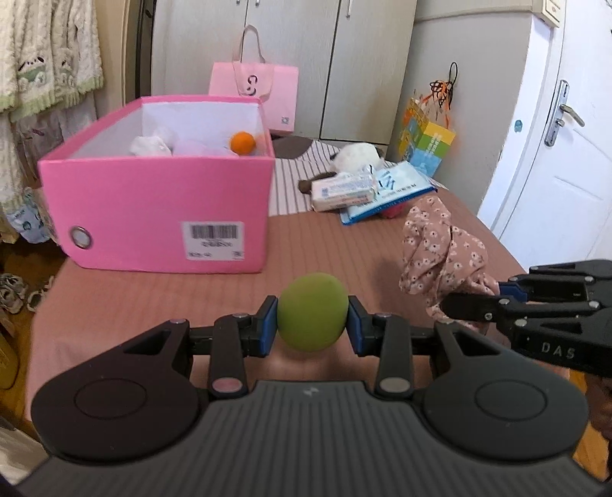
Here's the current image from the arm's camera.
**From where this photo was taken, how far away is the green ball at pixel (313, 312)? I need it in centimetres.**
It's roughly 13.1 centimetres from the lens.

**From where this photo was taken, how far away is the panda toy at pixel (358, 159)? I need it in centimetres.**
It's roughly 38.9 centimetres from the lens.

**From where this photo was taken, how far away is the orange ball at pixel (242, 142)? I need it in centimetres.**
It's roughly 42.2 centimetres from the lens.

**From where this photo was taken, how far away is the pink box at pixel (153, 207)? I need it in centimetres.**
It's roughly 19.2 centimetres from the lens.

**From where this photo was taken, how far away is the bed at pixel (325, 245)? I need it in centimetres.**
It's roughly 30.9 centimetres from the lens.

**From where this photo was taken, how far away is point (519, 156)? I need it in centimetres.**
It's roughly 63.1 centimetres from the lens.

